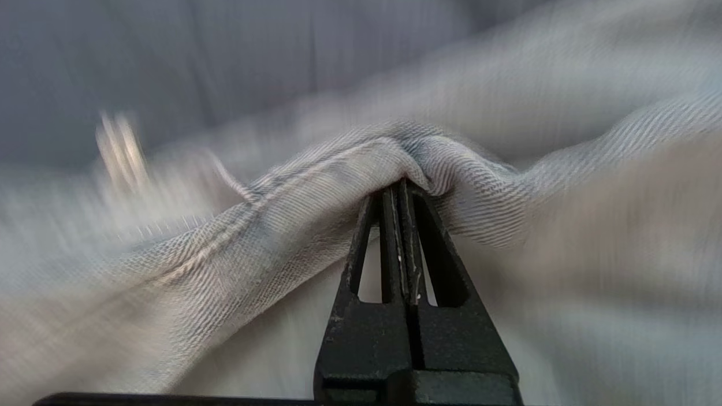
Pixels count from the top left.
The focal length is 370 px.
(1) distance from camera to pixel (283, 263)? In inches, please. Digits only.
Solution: 5.7
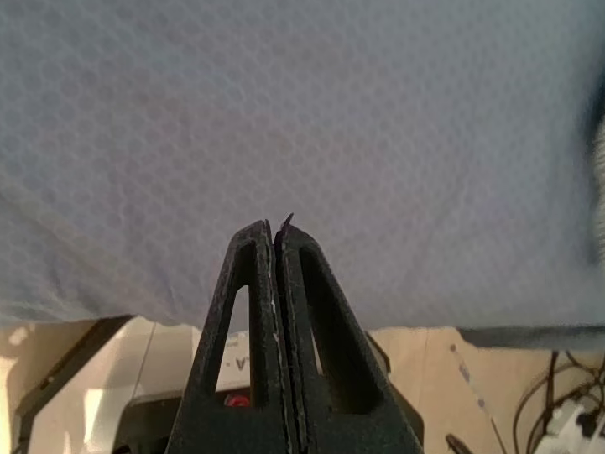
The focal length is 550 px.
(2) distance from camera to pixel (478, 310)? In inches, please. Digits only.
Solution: 13.8
